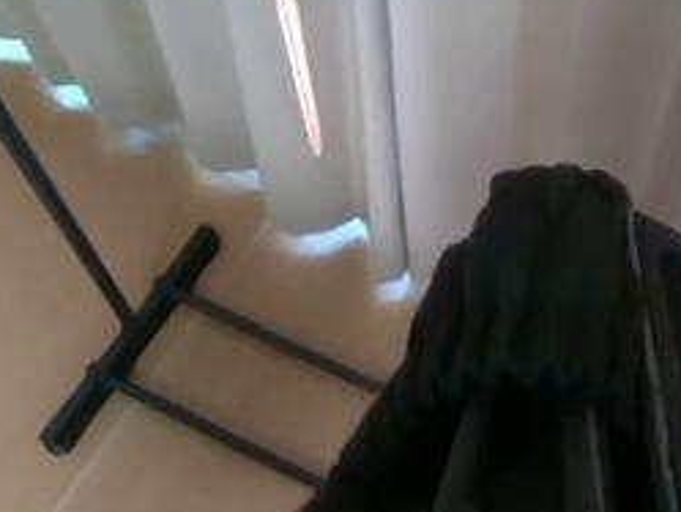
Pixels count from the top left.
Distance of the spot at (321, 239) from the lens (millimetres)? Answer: About 1459 mm from the camera.
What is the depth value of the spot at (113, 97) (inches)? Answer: Its depth is about 58.2 in.
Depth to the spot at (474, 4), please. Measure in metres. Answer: Depth: 0.889 m.
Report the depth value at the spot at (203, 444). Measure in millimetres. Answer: 1287 mm from the camera.
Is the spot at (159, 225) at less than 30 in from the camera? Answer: no
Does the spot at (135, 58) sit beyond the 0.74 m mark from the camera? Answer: yes
